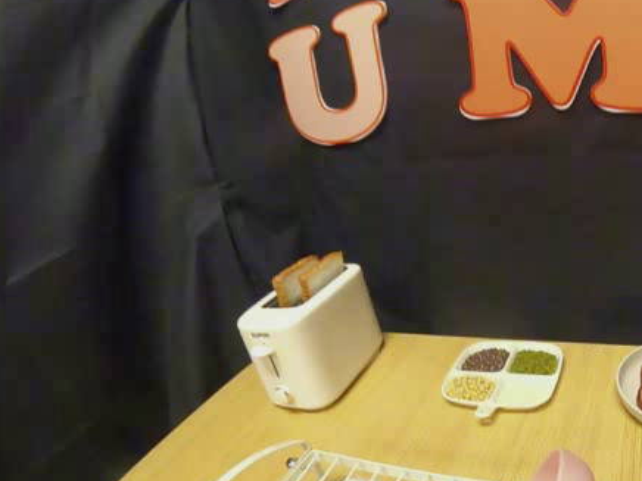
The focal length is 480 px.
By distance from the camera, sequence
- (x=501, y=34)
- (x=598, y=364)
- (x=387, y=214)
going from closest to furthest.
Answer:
(x=598, y=364) → (x=501, y=34) → (x=387, y=214)

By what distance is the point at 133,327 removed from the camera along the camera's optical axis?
3.123 ft

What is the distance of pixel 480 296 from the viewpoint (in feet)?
2.498

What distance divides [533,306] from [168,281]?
74.3 cm

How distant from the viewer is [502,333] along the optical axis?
754mm

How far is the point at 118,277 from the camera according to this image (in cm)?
93.3

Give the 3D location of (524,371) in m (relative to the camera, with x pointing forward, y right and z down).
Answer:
(0.561, 0.261, 0.194)

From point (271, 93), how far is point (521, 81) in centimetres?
48.6

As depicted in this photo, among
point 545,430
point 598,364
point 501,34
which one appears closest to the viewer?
point 545,430

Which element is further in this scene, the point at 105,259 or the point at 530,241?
the point at 105,259

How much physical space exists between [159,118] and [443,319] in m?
0.776

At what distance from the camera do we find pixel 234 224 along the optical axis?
3.461 ft

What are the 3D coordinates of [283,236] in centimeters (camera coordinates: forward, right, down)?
(101.3, -8.0, -1.3)

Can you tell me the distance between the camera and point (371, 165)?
823 mm

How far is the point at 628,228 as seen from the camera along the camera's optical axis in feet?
1.878

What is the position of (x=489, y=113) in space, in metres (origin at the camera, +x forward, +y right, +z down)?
(0.661, 0.227, -0.221)

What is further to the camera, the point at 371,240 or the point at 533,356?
the point at 371,240

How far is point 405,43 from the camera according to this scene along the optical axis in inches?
28.14

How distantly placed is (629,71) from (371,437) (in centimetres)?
63.3

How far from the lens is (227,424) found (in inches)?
24.87

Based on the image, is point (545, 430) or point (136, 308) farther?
point (136, 308)

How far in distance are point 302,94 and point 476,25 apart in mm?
349

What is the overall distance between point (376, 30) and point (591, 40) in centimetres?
34.5
